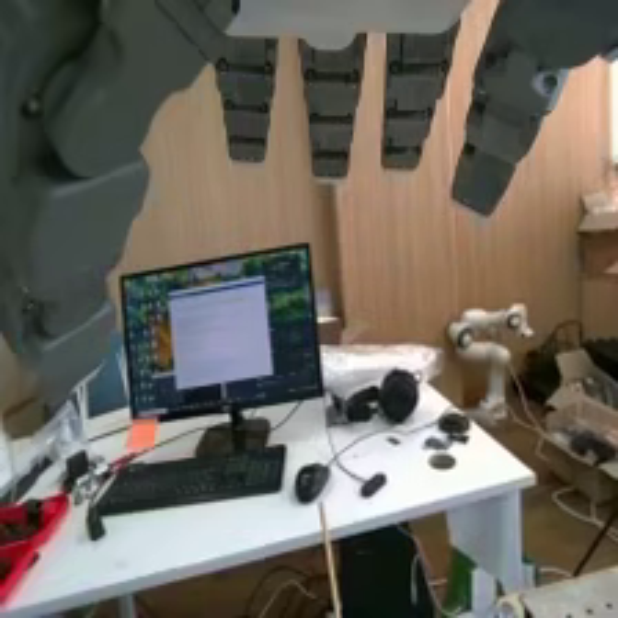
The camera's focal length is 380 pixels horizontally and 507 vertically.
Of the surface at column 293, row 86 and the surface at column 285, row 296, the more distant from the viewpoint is the surface at column 293, row 86.
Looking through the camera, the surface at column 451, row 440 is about 92.8 cm away.
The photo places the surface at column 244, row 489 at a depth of 85.3 cm.
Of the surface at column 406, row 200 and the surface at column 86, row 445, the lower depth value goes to the surface at column 86, row 445.
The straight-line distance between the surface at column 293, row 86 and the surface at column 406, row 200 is 102.2 cm.
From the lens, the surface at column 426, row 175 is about 272.2 cm away.
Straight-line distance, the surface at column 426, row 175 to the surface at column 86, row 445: 241.6 cm.
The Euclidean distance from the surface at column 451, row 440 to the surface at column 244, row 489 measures 50.5 cm.
